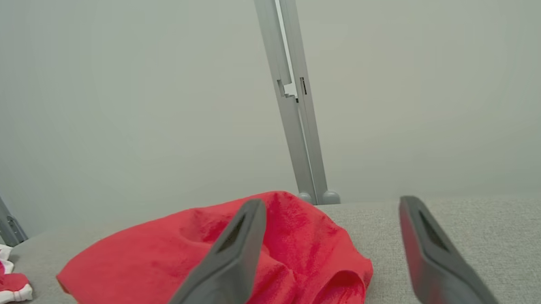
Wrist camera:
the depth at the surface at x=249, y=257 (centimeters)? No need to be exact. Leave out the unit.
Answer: 9
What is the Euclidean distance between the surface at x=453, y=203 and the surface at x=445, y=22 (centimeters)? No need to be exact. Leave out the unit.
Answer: 35
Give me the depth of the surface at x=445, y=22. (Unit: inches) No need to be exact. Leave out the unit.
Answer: 22
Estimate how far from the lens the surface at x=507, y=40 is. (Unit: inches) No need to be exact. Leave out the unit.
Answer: 21
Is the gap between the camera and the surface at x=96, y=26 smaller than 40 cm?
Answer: no
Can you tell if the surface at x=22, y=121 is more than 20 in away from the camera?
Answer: yes
